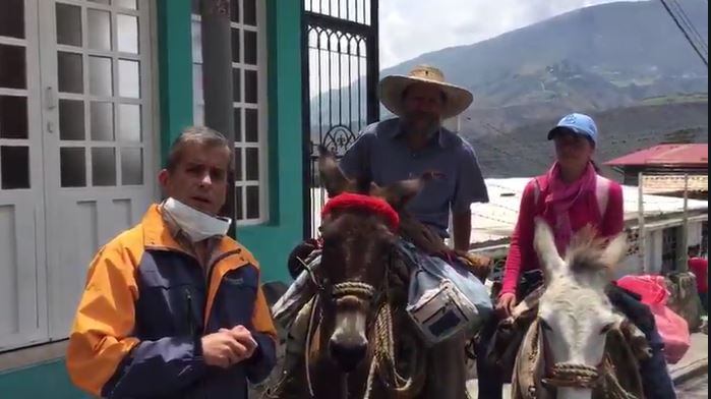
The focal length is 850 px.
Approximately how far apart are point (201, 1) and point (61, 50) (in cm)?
248

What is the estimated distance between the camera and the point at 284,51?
8.36 meters

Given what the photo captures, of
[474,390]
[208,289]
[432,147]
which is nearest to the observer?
[208,289]

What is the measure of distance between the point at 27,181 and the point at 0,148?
12.4 inches

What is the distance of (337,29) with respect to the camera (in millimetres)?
9023

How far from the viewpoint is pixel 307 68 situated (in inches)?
344

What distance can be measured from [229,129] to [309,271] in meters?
0.79

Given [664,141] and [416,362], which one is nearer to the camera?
[416,362]

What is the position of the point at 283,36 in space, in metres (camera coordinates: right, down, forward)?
(-0.71, -1.60, 8.35)

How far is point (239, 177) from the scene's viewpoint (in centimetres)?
805

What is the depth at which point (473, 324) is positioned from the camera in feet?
13.2

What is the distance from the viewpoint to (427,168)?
14.9 ft

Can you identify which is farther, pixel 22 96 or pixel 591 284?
pixel 22 96

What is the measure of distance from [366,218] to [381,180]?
856mm

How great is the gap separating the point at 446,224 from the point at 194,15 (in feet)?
12.7

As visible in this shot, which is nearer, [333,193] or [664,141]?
[333,193]

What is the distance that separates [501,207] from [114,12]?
10021mm

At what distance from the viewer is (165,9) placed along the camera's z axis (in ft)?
23.0

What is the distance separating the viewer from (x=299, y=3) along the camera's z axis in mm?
8508

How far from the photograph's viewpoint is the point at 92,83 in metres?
6.59

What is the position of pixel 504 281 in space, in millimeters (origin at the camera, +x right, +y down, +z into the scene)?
(835, 461, 4781)

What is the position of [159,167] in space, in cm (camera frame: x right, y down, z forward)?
(-164, -27, 711)

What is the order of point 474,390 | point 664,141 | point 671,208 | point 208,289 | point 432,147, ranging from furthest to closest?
point 664,141 → point 671,208 → point 474,390 → point 432,147 → point 208,289
